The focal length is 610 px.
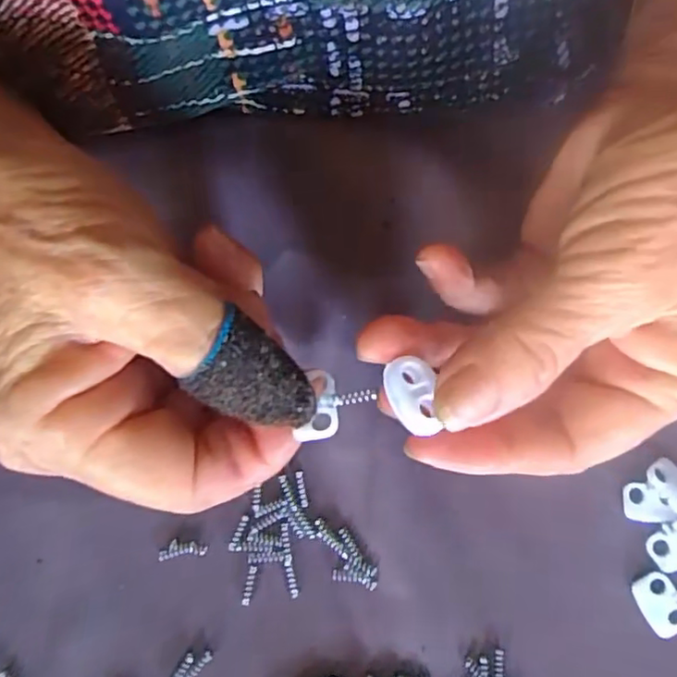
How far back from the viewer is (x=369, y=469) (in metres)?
0.20

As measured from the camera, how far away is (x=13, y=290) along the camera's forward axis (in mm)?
136

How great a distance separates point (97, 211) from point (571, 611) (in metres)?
0.18

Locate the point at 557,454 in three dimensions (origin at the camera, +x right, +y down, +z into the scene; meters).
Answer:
(0.059, 0.031, 0.165)

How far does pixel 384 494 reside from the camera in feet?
0.63

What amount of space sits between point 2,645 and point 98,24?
0.630 feet

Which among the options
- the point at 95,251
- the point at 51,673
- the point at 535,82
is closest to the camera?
the point at 95,251

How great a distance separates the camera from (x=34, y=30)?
0.20m

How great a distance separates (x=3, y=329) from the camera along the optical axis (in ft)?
0.45

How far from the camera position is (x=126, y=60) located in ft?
0.63

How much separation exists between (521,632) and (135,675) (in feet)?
0.40

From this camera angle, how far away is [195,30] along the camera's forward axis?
185 mm

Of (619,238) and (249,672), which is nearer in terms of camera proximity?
(619,238)

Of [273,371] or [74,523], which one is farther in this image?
[74,523]

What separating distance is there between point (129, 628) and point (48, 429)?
88mm

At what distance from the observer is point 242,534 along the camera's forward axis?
0.20m

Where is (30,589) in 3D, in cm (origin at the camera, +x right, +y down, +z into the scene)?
(-9.7, 7.9, 19.2)

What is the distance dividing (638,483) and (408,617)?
0.288ft

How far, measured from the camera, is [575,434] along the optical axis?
0.543 ft

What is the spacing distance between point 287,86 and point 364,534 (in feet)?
0.51

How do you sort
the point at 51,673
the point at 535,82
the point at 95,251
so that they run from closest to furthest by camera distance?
1. the point at 95,251
2. the point at 51,673
3. the point at 535,82

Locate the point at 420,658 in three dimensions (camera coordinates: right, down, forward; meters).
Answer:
(0.025, 0.099, 0.189)

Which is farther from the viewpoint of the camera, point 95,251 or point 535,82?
point 535,82
